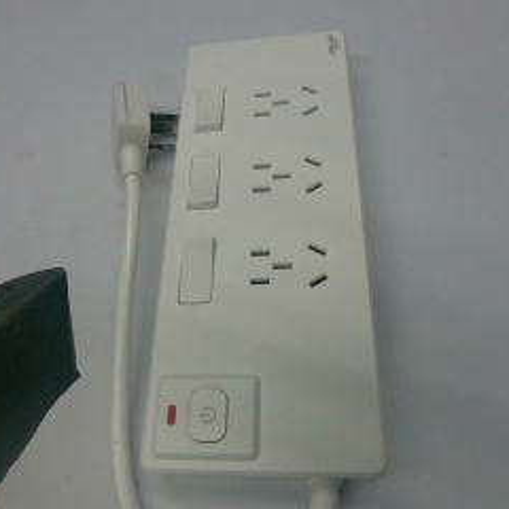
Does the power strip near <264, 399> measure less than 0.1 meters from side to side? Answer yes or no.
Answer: yes
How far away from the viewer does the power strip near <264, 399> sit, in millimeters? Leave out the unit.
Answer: 165
